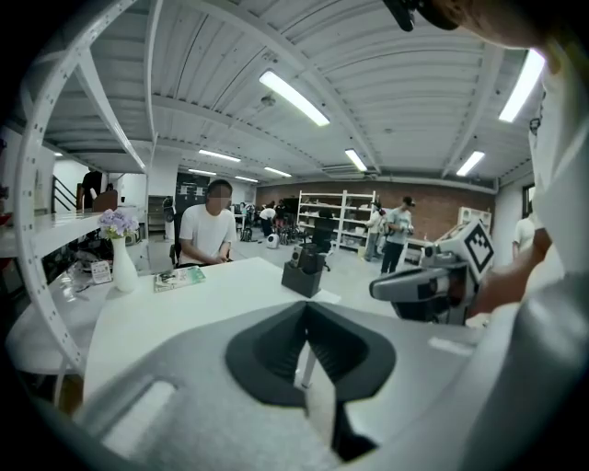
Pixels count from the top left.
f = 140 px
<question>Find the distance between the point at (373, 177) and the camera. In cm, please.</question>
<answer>399.0</answer>
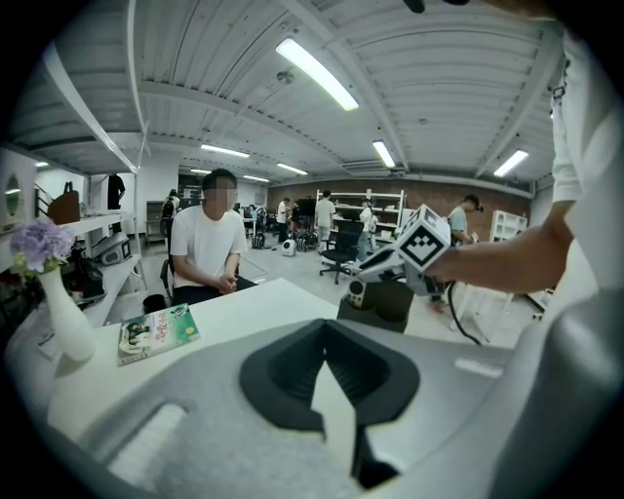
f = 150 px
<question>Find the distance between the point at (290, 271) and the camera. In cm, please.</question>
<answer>263.3</answer>
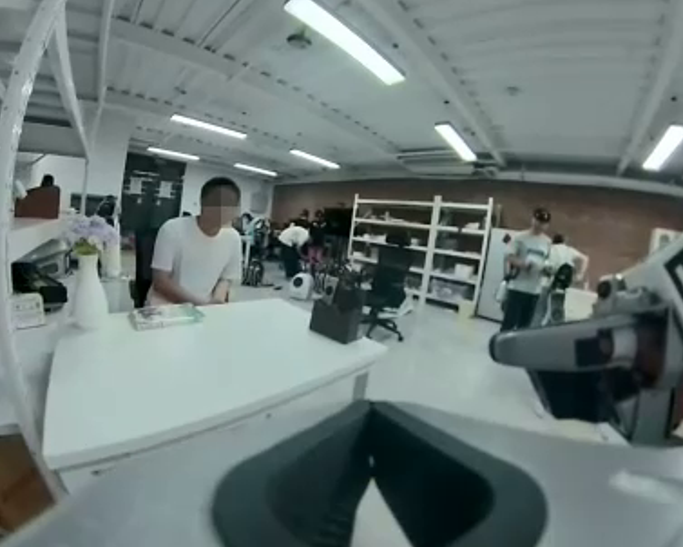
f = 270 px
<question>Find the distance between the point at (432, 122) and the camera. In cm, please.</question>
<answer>351.1</answer>
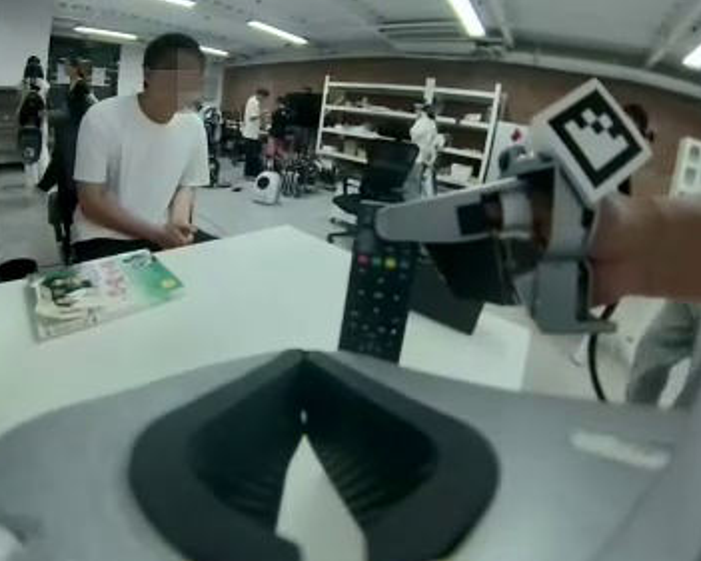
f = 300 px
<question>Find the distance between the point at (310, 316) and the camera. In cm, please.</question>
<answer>46.4</answer>
